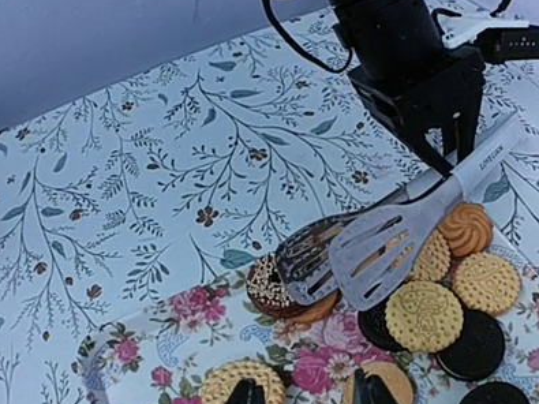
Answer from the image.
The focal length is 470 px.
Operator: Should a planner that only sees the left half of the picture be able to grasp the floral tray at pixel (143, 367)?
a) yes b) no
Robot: a
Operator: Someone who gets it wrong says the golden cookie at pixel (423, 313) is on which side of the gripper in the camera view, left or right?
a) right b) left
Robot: b
